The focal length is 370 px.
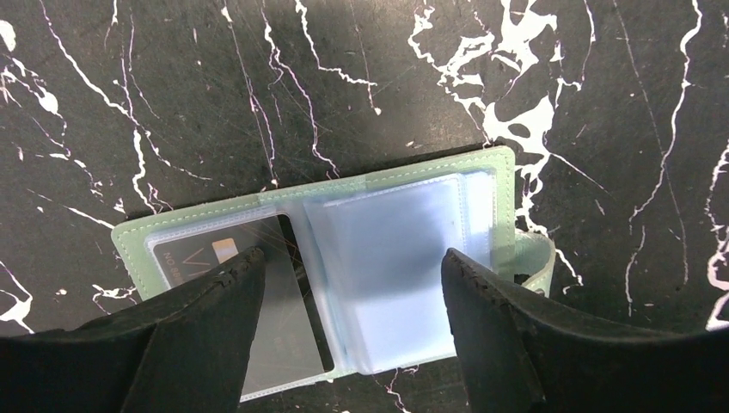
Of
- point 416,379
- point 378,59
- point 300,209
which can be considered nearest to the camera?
point 378,59

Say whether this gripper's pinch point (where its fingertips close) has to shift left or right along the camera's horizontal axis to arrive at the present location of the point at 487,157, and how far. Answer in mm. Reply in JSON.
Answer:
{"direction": "right", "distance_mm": 52}

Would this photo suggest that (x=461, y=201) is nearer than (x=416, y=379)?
Yes

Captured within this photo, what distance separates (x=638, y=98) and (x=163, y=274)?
202 millimetres

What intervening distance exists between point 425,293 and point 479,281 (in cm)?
6.5

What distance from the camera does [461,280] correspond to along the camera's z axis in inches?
4.55

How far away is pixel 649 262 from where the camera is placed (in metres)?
0.176

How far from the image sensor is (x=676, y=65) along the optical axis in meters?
0.137

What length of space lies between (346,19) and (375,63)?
17mm

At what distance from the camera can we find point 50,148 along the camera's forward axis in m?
0.132

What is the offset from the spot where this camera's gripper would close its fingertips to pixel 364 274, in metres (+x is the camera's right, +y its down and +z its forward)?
(0.005, 0.009, 0.009)

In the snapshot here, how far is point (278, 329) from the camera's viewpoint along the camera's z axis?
0.166 metres

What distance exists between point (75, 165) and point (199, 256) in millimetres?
56

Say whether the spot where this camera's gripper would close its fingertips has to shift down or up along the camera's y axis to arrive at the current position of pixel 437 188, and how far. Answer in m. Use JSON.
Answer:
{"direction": "up", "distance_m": 0.026}

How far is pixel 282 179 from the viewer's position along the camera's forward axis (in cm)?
14.5

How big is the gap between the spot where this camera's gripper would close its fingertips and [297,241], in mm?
24

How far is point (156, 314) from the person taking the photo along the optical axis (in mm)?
80

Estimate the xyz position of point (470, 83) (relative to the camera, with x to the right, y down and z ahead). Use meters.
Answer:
(0.041, -0.046, 0.134)

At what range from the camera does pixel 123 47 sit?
12.1cm

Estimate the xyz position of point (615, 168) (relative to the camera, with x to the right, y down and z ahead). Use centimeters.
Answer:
(10.8, -1.7, 15.3)

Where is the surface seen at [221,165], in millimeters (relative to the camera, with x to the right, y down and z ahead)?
(-51, -17, 140)

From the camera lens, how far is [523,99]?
13.8 centimetres

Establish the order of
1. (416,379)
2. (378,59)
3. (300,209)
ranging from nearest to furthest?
(378,59) → (300,209) → (416,379)

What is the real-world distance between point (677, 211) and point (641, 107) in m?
0.057

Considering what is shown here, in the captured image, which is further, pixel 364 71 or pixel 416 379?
pixel 416 379

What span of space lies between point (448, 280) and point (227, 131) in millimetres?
96

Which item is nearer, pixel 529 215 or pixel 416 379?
pixel 529 215
